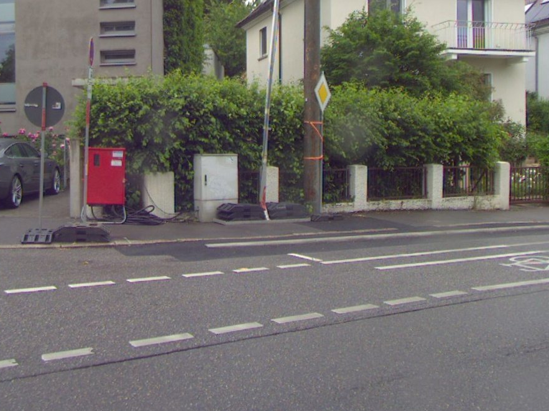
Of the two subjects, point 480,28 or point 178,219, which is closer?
point 178,219

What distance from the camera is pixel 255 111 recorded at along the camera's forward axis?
40.5 feet

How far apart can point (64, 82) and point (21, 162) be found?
693 centimetres

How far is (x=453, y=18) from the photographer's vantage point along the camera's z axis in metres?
25.8

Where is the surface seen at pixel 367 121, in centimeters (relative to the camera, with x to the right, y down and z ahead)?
(201, -180, 1400)

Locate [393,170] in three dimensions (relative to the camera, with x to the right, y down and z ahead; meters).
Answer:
(2.83, -0.85, 15.73)

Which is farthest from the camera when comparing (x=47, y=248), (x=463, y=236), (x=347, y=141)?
(x=347, y=141)

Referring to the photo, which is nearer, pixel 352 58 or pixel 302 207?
pixel 302 207

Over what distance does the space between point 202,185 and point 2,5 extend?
1109 centimetres

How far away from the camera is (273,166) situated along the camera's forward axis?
41.4 feet

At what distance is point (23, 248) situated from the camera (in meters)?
8.03

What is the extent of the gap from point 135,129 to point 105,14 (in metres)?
7.81

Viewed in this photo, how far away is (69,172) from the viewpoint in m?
10.8

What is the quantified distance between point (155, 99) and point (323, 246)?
4229 millimetres

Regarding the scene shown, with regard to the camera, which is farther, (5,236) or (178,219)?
(178,219)

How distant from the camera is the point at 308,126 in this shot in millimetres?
12754

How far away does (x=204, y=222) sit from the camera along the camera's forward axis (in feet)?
37.3

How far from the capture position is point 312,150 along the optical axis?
12.7 m

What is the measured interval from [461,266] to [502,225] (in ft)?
16.9

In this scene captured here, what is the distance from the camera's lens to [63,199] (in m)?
12.5

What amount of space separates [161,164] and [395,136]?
233 inches

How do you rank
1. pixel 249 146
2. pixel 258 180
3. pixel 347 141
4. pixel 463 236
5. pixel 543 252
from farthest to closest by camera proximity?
pixel 347 141 → pixel 249 146 → pixel 258 180 → pixel 463 236 → pixel 543 252

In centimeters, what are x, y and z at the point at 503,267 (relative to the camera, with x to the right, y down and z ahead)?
(277, 71, 831)
